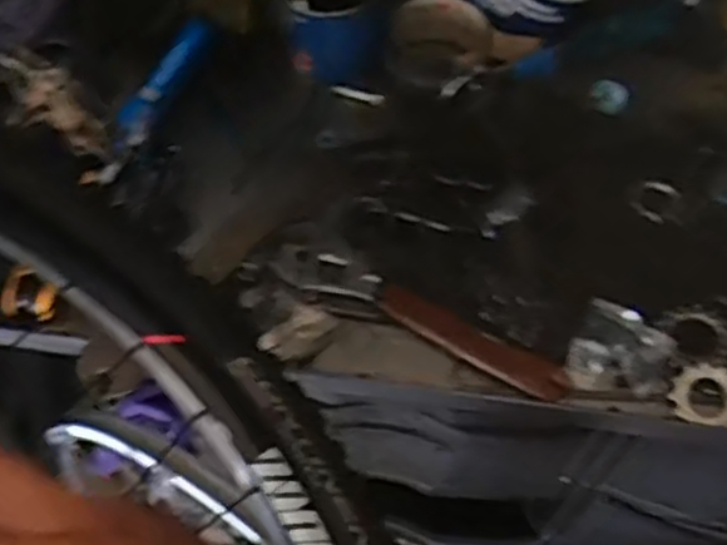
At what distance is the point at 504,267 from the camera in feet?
2.225

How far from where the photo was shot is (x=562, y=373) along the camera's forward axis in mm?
623

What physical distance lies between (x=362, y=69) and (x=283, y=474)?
0.367 meters

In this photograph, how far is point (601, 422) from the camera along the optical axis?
62.1cm

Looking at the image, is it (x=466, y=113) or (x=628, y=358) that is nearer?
(x=628, y=358)

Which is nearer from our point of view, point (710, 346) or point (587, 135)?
point (710, 346)

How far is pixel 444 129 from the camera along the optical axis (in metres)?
0.735

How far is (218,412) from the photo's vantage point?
0.562m

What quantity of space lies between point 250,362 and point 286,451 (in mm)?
62

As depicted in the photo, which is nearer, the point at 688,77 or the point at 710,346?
the point at 710,346

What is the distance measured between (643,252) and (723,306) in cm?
6.8

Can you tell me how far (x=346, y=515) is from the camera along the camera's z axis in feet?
1.811

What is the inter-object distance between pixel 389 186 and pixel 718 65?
326 mm

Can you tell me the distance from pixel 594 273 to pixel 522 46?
20.6 centimetres

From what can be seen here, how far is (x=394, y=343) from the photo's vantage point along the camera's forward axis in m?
0.655

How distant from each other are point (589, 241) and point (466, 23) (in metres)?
0.211

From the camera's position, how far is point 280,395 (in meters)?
0.571

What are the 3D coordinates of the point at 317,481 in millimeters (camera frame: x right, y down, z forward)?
(-29, 132, 555)

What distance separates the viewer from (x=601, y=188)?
2.330ft

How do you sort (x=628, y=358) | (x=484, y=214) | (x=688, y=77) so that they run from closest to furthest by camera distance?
1. (x=628, y=358)
2. (x=484, y=214)
3. (x=688, y=77)

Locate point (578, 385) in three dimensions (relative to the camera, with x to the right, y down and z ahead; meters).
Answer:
(0.147, 0.077, 0.618)

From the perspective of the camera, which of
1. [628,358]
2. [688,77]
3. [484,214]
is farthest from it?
[688,77]

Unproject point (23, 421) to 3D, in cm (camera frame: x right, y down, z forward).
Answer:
(-44.2, 19.4, 112.0)
